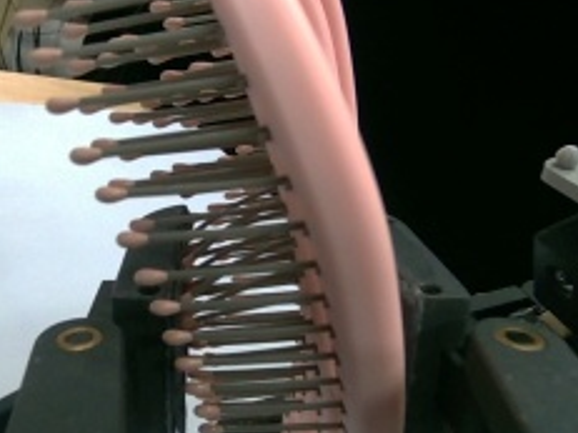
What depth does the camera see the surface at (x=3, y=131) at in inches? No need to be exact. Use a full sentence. Relative to the camera, the surface at (x=3, y=131) sits at a depth of 15 inches.
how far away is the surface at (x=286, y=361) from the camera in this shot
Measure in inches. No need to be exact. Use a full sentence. From the viewpoint of this photo, the surface at (x=286, y=361) is 3 inches away.
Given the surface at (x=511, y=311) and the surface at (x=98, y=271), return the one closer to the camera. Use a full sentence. Between the surface at (x=511, y=311) and the surface at (x=98, y=271), the lens is nearest to the surface at (x=511, y=311).
